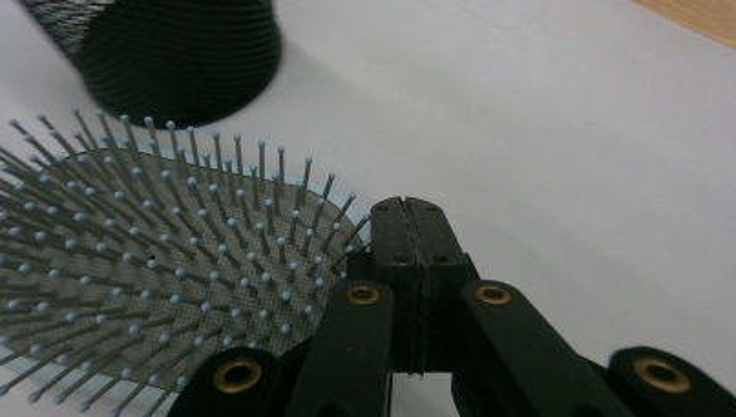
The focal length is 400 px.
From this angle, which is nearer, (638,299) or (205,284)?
(205,284)

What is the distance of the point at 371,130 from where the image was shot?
6.21 inches

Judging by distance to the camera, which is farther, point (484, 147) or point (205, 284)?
point (484, 147)

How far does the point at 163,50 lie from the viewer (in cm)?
11.9

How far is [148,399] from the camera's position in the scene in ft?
0.311

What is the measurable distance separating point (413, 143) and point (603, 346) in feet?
0.309

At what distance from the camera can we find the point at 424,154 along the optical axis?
15.4 centimetres

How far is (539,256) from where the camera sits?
0.448ft

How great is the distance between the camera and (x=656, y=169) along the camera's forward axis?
0.157m

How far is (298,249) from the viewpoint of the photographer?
10.6 centimetres

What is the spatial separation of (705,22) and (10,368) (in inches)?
13.71

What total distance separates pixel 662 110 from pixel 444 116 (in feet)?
0.319

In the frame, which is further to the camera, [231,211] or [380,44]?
[380,44]

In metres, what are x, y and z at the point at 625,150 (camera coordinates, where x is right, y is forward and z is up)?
(0.105, 0.160, 0.023)

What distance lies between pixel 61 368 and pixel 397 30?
0.175m

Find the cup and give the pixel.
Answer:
(181, 42)

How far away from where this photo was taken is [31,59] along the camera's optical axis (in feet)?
0.539

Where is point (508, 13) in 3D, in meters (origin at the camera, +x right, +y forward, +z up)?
(0.070, 0.196, 0.097)
